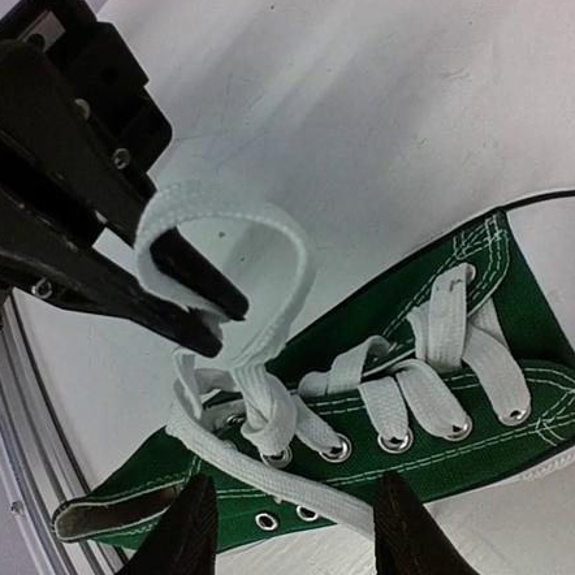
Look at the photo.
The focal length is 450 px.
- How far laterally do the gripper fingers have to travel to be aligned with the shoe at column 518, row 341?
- 60 mm right, roughly.
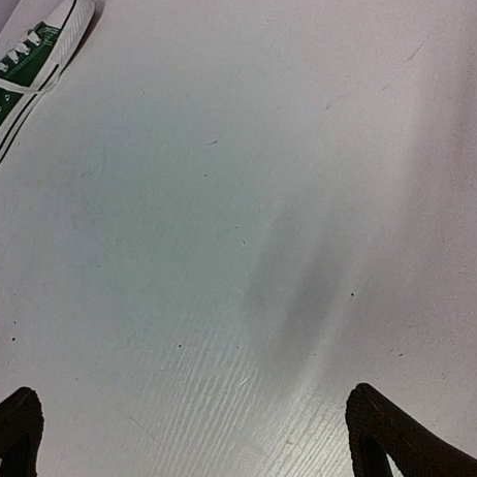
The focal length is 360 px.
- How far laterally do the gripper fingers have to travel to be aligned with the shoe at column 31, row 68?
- 193 mm left, roughly.
